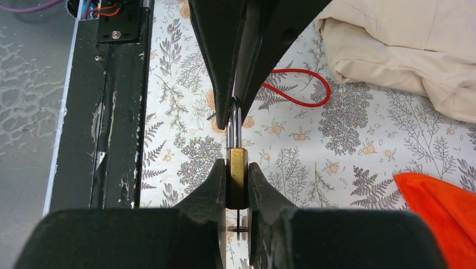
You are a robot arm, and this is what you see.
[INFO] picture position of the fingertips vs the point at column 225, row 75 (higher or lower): lower
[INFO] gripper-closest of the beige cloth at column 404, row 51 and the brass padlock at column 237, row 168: the brass padlock
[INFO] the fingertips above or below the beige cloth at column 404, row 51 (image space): below
